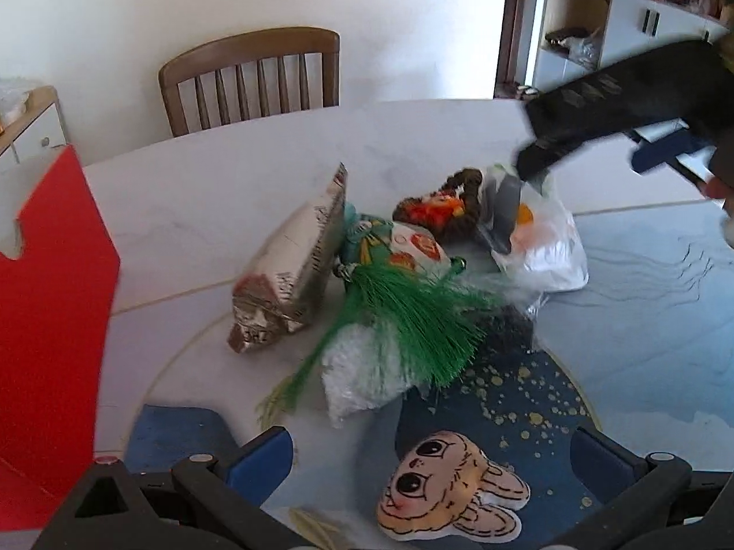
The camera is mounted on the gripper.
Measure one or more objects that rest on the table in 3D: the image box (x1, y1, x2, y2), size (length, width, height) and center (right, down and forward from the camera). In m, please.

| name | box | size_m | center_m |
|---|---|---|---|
| brown snack bag | [228, 165, 347, 353] | [0.095, 0.045, 0.061] | [-0.033, 0.005, 0.233] |

